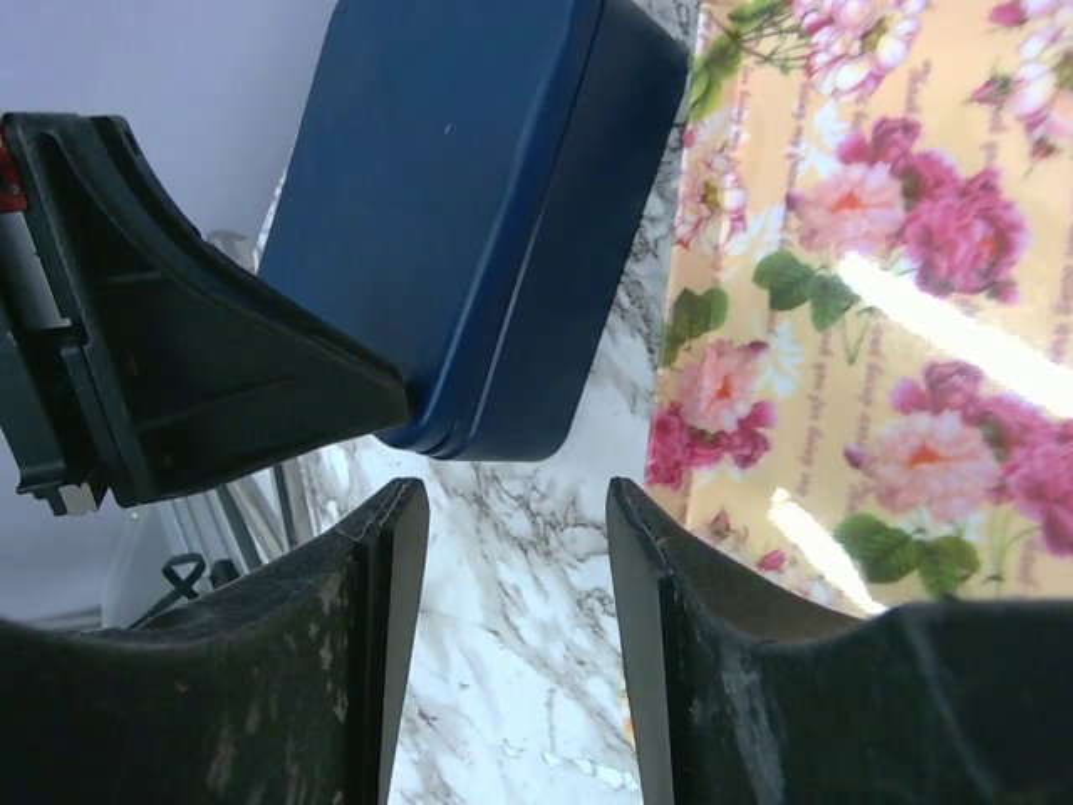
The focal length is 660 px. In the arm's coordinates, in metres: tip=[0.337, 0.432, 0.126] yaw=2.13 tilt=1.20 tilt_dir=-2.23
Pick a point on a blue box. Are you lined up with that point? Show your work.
Blue box: pixel (482, 138)
Going straight down, the gripper lands at: (727, 504)
Gap right in the picture ≈ -0.048 m
Gap up in the picture ≈ 0.128 m
Picture right, in the arm's axes = (cos(yaw), sin(yaw)) = (cos(2.13), sin(2.13)) = (-0.531, 0.848)
Picture up, in the arm's axes = (-sin(yaw), cos(yaw)) = (-0.848, -0.531)
Move = gap right * picture right + gap up * picture up = -0.048 * (-0.531, 0.848) + 0.128 * (-0.848, -0.531) = (-0.083, -0.109) m
New position = tip + move = (0.337, 0.432) + (-0.083, -0.109) = (0.254, 0.323) m
Length of the move = sqrt((-0.083)^2 + (-0.109)^2) = 0.137 m
Lined up (within 0.02 m)? 0.137 >= 0.02, so no
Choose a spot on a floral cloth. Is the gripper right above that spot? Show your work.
Floral cloth: pixel (862, 415)
Going straight down, the gripper lands at: (727, 504)
Gap right in the picture ≈ 0.047 m
Gap up in the picture ≈ 0.025 m
Picture right, in the arm's axes = (cos(yaw), sin(yaw)) = (cos(2.13), sin(2.13)) = (-0.531, 0.848)
Picture up, in the arm's axes = (-sin(yaw), cos(yaw)) = (-0.848, -0.531)
Move = gap right * picture right + gap up * picture up = 0.047 * (-0.531, 0.848) + 0.025 * (-0.848, -0.531) = (-0.046, 0.027) m
New position = tip + move = (0.337, 0.432) + (-0.046, 0.027) = (0.291, 0.459) m
Length of the move = sqrt((-0.046)^2 + 0.027^2) = 0.053 m
Lined up (within 0.02 m)? 0.053 >= 0.02, so no
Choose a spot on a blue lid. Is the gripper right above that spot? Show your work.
Blue lid: pixel (441, 99)
Going straight down, the gripper lands at: (727, 504)
Gap right in the picture ≈ -0.072 m
Gap up in the picture ≈ 0.156 m
Picture right, in the arm's axes = (cos(yaw), sin(yaw)) = (cos(2.13), sin(2.13)) = (-0.531, 0.848)
Picture up, in the arm's axes = (-sin(yaw), cos(yaw)) = (-0.848, -0.531)
Move = gap right * picture right + gap up * picture up = -0.072 * (-0.531, 0.848) + 0.156 * (-0.848, -0.531) = (-0.094, -0.144) m
New position = tip + move = (0.337, 0.432) + (-0.094, -0.144) = (0.243, 0.288) m
Length of the move = sqrt((-0.094)^2 + (-0.144)^2) = 0.172 m
Lined up (within 0.02 m)? 0.172 >= 0.02, so no
